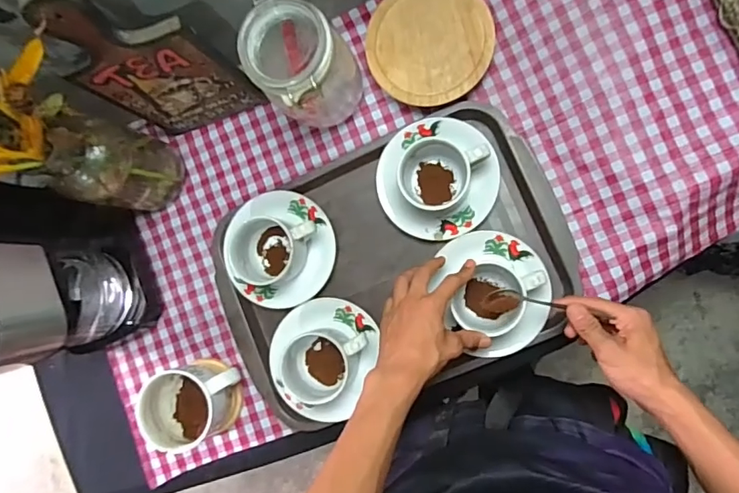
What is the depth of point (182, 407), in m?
0.59
